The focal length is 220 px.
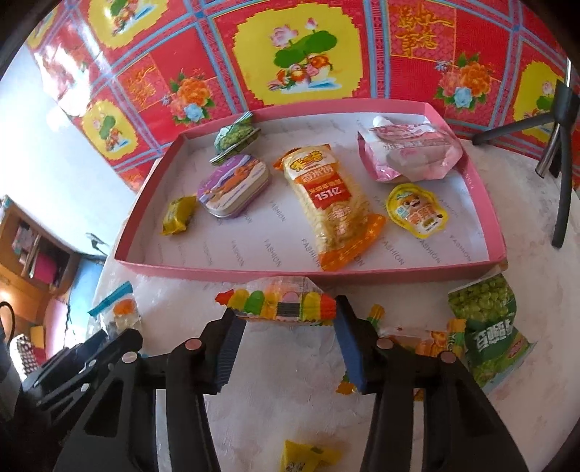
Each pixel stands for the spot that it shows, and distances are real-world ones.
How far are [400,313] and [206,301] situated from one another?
127mm

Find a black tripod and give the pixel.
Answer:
(558, 152)

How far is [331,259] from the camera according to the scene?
131mm

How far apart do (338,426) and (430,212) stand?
0.455 ft

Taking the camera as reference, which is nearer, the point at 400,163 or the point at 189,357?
the point at 189,357

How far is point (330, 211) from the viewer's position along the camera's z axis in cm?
13.4

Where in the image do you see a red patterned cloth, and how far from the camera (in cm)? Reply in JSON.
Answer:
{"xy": [290, 54], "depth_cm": 14.7}

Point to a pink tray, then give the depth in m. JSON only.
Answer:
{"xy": [224, 272], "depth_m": 0.122}

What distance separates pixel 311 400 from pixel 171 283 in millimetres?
134

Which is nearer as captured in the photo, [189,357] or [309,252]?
[189,357]

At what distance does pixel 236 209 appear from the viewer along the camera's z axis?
16.7cm

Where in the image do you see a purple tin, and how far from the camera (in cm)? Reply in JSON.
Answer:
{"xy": [233, 185], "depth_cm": 16.8}

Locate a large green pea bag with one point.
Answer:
(485,326)

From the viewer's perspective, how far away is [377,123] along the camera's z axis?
0.182m

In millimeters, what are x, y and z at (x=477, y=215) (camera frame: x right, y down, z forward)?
(129, -19, 113)

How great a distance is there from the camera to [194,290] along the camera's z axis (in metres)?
0.151

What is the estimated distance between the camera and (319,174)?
14.7cm

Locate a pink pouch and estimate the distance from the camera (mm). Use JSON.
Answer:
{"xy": [407, 152], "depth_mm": 122}

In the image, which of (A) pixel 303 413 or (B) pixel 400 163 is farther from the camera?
(B) pixel 400 163

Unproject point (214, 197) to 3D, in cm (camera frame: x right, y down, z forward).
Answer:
(-6.1, -3.7, 16.8)

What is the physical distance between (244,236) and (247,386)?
4.11 inches

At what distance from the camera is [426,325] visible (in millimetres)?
108

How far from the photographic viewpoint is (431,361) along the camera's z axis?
0.212 feet
